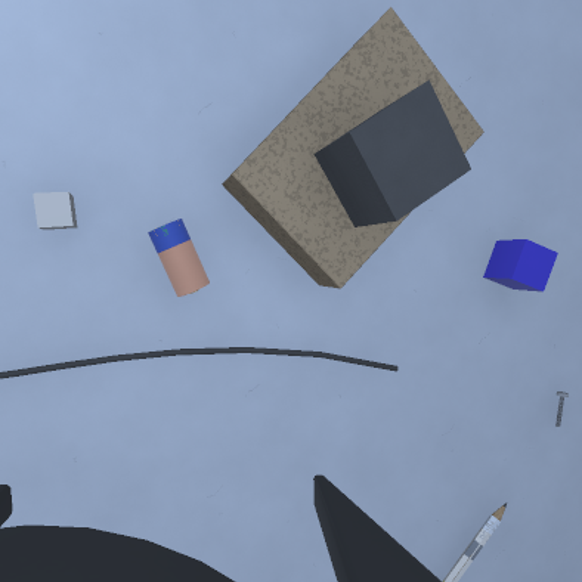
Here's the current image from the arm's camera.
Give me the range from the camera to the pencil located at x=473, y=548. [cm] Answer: around 44.2 cm
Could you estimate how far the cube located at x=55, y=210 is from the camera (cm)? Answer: around 30.6 cm
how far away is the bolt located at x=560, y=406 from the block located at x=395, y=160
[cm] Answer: around 31.8 cm
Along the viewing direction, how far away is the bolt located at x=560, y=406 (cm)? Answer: around 46.2 cm
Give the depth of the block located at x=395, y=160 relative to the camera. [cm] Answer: around 28.8 cm
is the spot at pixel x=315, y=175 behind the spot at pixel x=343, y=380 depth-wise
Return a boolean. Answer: false
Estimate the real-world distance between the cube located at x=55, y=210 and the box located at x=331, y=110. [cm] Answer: around 19.5 cm
